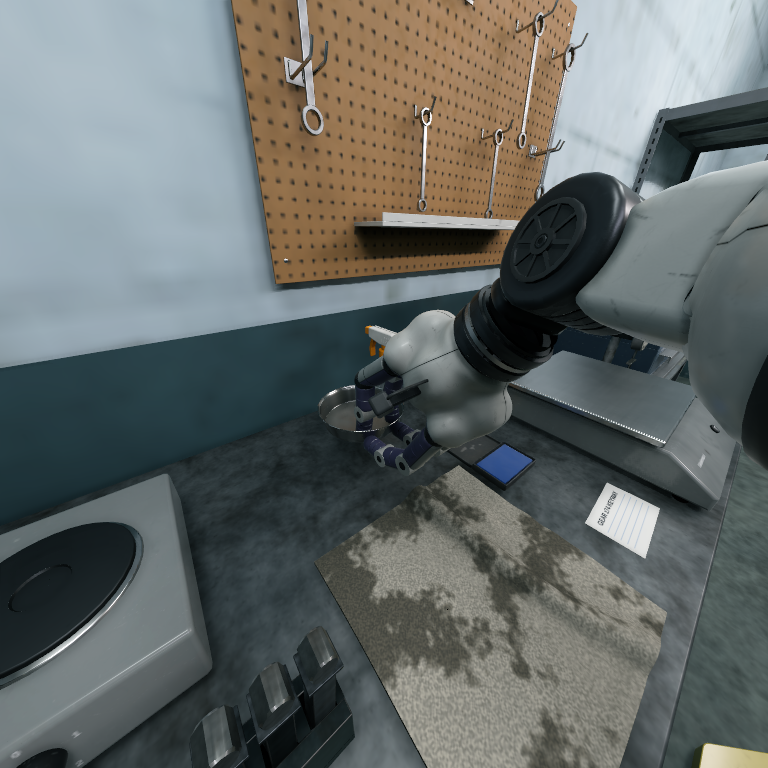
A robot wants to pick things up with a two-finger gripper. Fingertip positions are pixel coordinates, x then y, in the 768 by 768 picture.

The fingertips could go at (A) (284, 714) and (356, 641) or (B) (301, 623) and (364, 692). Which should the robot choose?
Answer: B

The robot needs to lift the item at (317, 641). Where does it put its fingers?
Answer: [[293, 635], [347, 706]]

